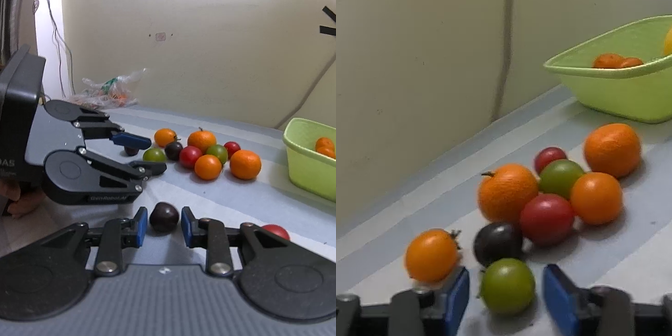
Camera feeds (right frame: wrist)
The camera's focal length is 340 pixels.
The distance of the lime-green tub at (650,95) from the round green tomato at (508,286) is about 177 millimetres.
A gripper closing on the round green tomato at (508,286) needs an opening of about 26 millimetres.
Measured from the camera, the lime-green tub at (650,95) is 235 millimetres away.
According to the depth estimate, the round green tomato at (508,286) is 155 millimetres from the camera.
